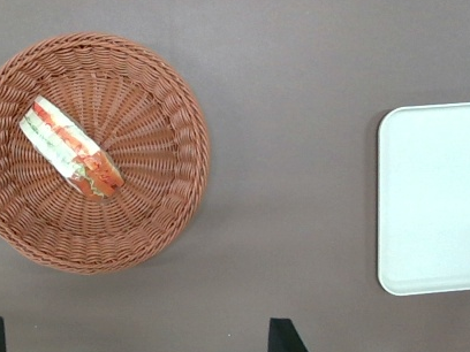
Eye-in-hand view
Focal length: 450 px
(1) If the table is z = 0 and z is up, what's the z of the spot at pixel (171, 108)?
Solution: 1.0 in
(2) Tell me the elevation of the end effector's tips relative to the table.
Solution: 17.4 in
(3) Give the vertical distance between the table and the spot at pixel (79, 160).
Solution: 5.0 in
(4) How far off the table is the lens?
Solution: 23.5 in
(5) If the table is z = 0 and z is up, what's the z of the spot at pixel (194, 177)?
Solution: 1.8 in
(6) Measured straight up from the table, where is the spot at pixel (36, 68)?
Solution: 1.5 in
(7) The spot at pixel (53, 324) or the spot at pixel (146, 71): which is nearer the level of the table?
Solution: the spot at pixel (53, 324)
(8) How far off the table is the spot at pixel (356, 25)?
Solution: 0.0 in
